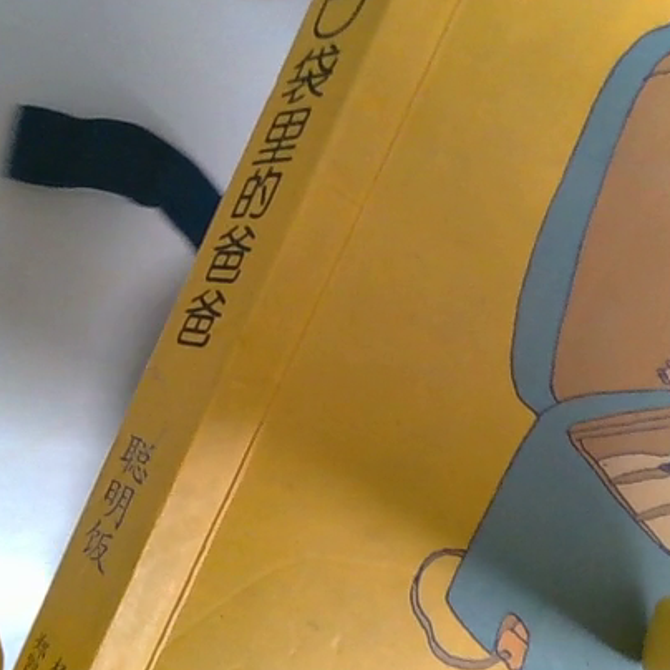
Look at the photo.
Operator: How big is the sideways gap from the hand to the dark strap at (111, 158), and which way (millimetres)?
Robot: Left by 78 millimeters
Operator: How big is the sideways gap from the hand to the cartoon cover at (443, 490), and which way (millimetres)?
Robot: Right by 17 millimeters
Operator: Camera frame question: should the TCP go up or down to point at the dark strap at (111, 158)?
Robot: Up
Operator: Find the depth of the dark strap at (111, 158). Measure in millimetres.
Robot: 242 millimeters
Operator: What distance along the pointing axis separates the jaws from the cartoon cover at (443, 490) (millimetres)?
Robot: 7 millimeters
